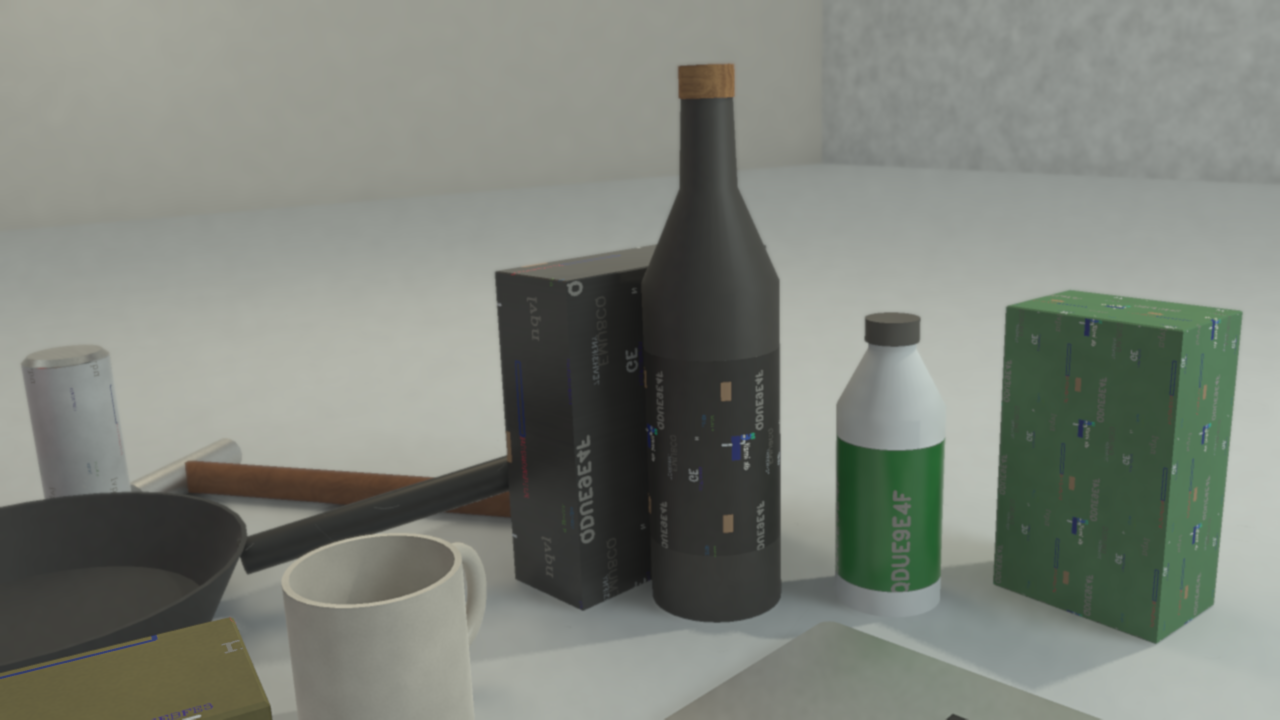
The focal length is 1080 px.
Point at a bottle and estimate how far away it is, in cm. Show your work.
Location: (889, 475)
Edge pixels: (888, 616), (892, 312)
Size in pixels = √((892 − 888)² + (616 − 312)²) = 304 px
True size ≈ 16.9 cm
Depth = focal length × true size / size in pixels = 1080 × 16.9 / 304 = 60.0 cm
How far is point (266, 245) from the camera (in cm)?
235.8
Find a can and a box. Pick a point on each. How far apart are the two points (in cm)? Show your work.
Can: at (75, 421), depth ≈ 70.6 cm
Box: at (1115, 456), depth ≈ 55.8 cm
Offset across the image ≈ 61.7 cm
Depth offset = 70.6 − 55.8 = 14.8 cm
Total distance = √(offset across the image² + depth offset²) = √(61.7² + 14.8²) = 63.5 cm
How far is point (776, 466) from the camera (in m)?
0.599
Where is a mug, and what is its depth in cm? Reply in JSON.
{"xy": [387, 638], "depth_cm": 44.9}
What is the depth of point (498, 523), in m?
0.753
